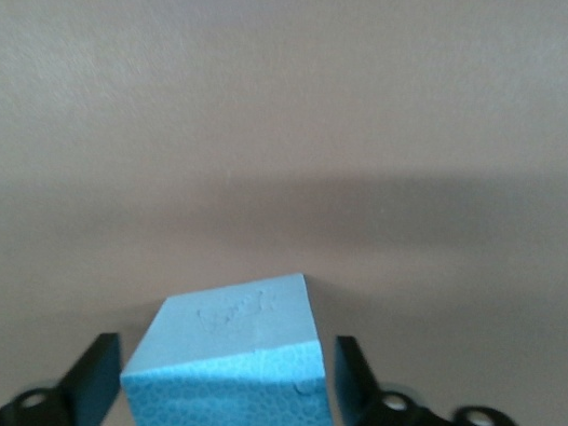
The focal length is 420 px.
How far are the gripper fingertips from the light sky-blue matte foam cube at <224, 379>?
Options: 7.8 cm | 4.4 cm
4.4 cm

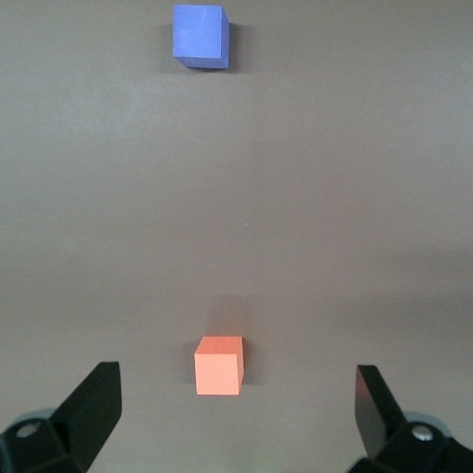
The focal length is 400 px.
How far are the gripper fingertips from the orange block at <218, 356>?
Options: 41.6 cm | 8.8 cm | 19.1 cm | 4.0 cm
41.6 cm

